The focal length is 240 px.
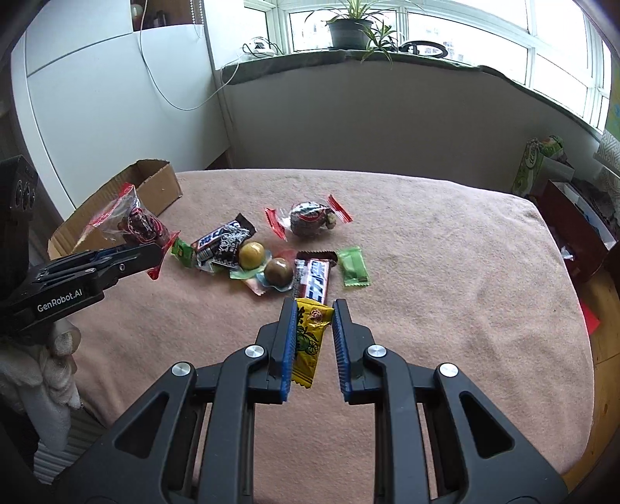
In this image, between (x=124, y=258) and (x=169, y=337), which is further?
(x=169, y=337)

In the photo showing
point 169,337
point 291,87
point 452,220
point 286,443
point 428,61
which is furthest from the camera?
point 291,87

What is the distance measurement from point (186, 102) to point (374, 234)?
0.686 metres

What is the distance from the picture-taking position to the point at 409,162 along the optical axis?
2.349ft

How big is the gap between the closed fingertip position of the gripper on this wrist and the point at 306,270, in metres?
0.080

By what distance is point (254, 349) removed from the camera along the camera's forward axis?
78 millimetres

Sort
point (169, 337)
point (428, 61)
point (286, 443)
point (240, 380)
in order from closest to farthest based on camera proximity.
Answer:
point (240, 380) < point (286, 443) < point (169, 337) < point (428, 61)

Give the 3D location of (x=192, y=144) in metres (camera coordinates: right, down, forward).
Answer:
(-0.377, -0.318, 0.636)

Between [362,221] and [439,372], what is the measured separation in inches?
8.63

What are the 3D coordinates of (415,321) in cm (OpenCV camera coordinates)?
(8.7, 6.4, 17.9)

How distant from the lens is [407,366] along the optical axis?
2.72 inches

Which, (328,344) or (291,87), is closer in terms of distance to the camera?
(328,344)

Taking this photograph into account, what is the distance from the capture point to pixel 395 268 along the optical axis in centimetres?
22.1

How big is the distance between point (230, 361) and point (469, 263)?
0.240 m

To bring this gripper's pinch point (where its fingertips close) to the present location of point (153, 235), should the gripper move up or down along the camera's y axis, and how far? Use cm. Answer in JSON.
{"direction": "up", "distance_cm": 4.4}

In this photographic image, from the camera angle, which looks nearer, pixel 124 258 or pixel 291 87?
pixel 124 258

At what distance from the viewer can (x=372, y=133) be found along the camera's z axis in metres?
0.680

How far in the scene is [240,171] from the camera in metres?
0.388

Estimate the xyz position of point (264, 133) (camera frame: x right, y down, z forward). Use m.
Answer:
(-0.166, -0.394, 0.769)

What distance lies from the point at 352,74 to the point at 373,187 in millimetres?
486

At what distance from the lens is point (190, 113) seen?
0.591 metres

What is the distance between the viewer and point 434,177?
728mm

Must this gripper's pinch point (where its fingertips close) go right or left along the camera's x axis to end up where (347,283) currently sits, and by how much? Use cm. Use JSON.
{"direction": "right", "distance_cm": 3.1}

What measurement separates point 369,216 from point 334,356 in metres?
0.169

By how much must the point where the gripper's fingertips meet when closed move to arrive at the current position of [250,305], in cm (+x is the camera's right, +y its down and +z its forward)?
(-5.7, 1.8, 7.6)

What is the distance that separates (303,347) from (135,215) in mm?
156

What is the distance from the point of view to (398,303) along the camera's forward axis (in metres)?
0.194
